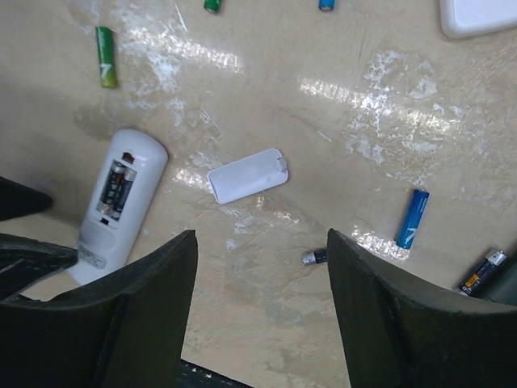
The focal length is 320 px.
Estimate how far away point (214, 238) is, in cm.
26.0
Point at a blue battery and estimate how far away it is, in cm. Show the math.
Pixel: (418, 201)
Edge pixels: (402, 247), (422, 190)
Span in the image = sqrt((422 - 402)^2 + (247 - 190)^2) = 60 px
Actual span: about 4.3 cm
Distance = focal length * actual span / span in the image = 320 * 4.3 / 60 = 22.9 cm
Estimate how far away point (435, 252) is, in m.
0.231
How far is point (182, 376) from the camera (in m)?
0.289
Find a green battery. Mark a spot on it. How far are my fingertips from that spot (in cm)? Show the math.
Where the fingertips would meet: pixel (261, 237), depth: about 14.9 cm
Green battery: pixel (105, 34), depth: about 23.4 cm
Forward = object depth - fingertip depth = 23.4 - 14.9 = 8.5 cm
Right of the fingertips: about -11.7 cm
Down from the fingertips: about -14.0 cm
Straight-line distance = sqrt(forward^2 + right^2 + down^2) = sqrt(8.5^2 + (-11.7)^2 + (-14.0)^2) = 20.1 cm
